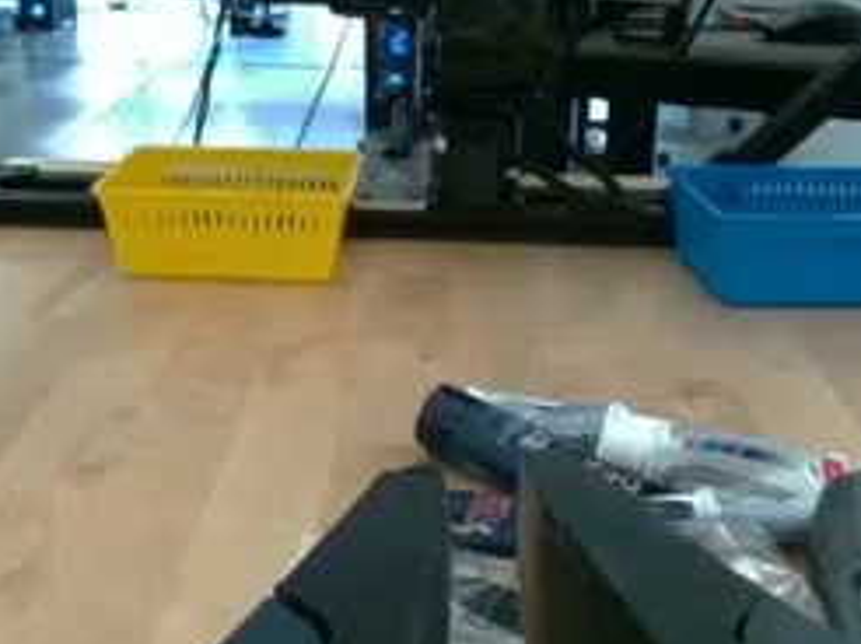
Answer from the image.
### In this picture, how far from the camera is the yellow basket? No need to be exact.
Approx. 665 mm.

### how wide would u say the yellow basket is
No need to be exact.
Approx. 141 mm.

